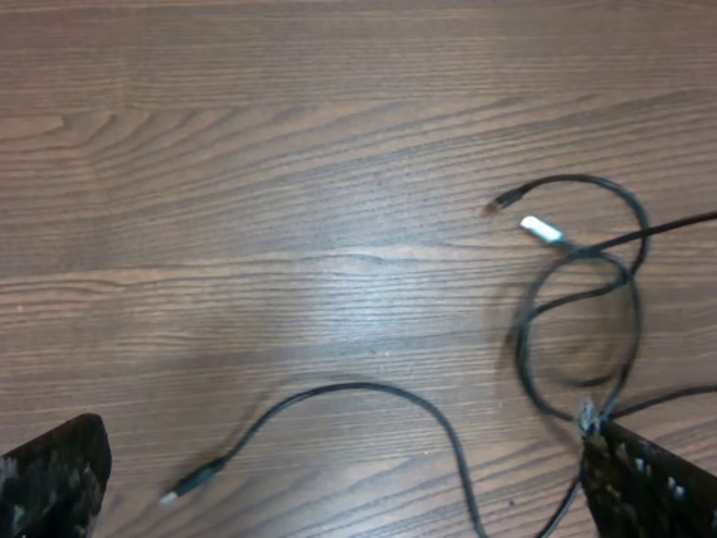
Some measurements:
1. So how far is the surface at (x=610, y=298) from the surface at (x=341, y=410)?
23.9 cm
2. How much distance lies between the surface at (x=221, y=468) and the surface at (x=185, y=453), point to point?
2.8 cm
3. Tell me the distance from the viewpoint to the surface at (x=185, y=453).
34.9 cm
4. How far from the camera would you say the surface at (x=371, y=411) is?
36.9 cm
